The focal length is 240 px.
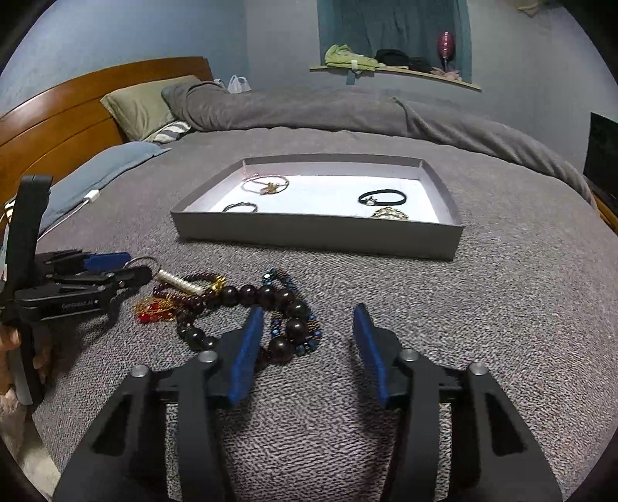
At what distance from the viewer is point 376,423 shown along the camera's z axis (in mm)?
88

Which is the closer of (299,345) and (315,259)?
(299,345)

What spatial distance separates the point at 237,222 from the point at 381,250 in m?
0.131

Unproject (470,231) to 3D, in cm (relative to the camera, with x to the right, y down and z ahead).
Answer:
(18.0, -2.5, 21.4)

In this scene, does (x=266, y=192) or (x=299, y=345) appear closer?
(x=299, y=345)

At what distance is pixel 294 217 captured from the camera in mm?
194

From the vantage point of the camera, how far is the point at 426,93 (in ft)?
5.168

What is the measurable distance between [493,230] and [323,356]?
0.239m

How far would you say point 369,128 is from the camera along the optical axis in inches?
24.62

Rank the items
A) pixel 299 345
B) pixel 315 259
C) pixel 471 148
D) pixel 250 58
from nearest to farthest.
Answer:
pixel 299 345 → pixel 315 259 → pixel 471 148 → pixel 250 58

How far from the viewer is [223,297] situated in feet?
0.532

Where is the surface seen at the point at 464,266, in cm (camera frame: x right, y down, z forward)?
(13.7, 1.1, 17.2)

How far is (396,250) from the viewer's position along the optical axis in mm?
191

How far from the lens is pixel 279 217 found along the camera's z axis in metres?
0.197

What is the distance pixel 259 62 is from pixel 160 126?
162.2 cm

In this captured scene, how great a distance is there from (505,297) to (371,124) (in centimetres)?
64.3

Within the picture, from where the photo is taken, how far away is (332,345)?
13.3cm
